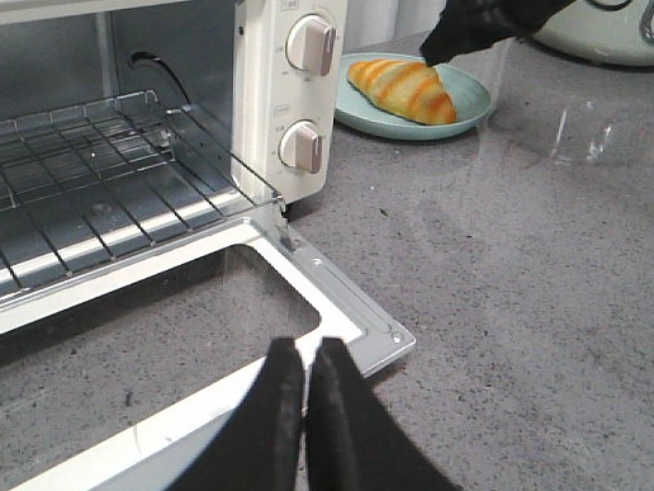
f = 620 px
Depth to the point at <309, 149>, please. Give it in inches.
~16.7 inches
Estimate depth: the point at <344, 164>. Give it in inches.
~22.9 inches
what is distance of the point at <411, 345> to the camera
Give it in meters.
~0.357 meters
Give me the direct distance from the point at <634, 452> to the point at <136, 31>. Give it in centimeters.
~43.8 centimeters
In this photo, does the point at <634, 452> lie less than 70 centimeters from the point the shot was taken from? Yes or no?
yes
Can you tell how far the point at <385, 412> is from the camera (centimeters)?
~8.8 centimeters
